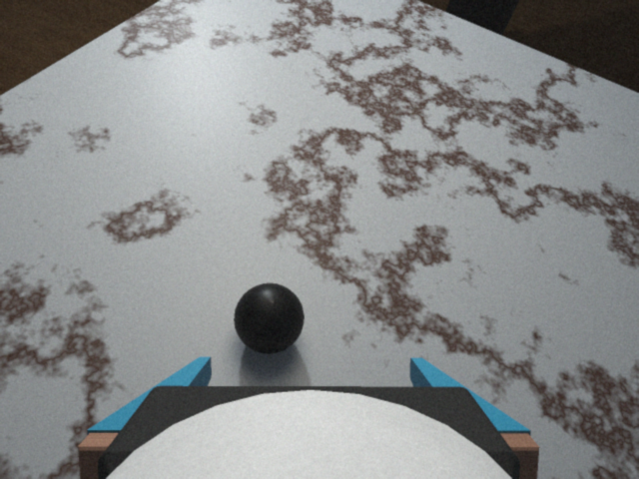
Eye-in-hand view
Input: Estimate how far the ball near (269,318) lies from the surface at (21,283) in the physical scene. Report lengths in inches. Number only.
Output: 8.6
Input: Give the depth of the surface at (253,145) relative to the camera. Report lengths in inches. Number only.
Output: 21.9
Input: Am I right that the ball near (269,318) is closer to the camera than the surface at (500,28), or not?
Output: yes
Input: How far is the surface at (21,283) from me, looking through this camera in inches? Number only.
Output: 16.5
